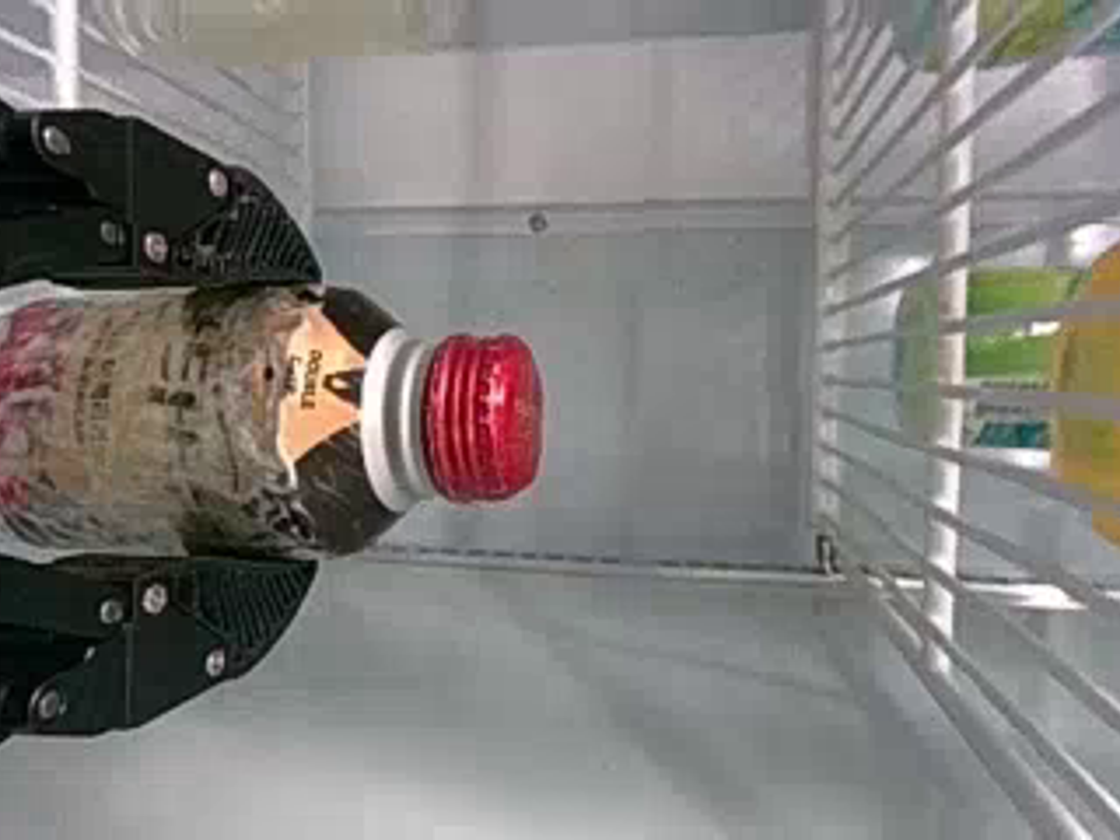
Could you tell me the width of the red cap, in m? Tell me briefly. To grasp the red cap, the gripper must open about 0.027 meters.
